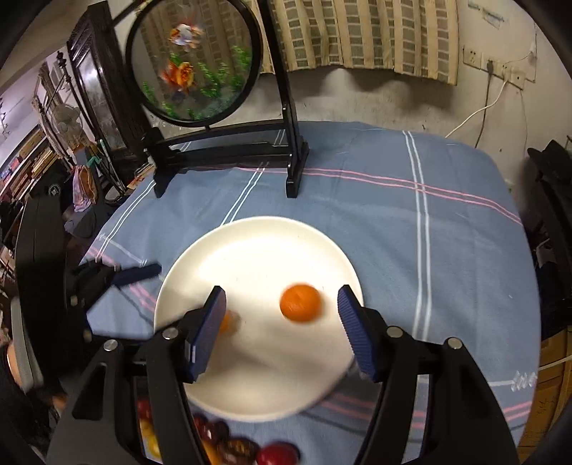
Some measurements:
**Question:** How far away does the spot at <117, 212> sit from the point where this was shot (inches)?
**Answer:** 17.8

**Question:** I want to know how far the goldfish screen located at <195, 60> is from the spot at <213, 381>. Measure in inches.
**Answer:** 18.6

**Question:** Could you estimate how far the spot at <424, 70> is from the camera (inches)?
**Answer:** 18.9

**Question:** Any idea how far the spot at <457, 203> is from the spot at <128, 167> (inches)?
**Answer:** 76.7

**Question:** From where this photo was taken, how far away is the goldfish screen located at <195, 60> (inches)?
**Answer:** 10.4

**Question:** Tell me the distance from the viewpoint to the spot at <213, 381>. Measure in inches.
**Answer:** 7.9

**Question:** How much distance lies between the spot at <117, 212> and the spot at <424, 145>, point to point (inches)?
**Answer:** 29.3

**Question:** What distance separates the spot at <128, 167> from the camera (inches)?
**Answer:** 54.5

